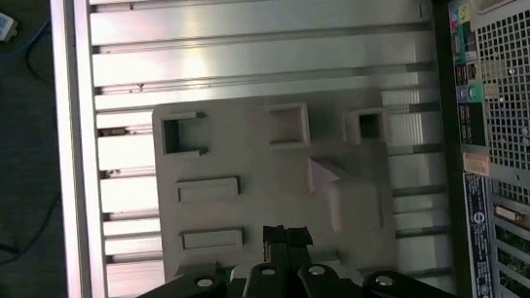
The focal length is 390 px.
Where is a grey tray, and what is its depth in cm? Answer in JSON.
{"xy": [244, 149], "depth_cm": 35.9}
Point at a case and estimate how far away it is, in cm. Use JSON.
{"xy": [527, 101], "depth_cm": 26.5}
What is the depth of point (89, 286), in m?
0.364
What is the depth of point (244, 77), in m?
0.371
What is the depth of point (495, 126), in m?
0.301
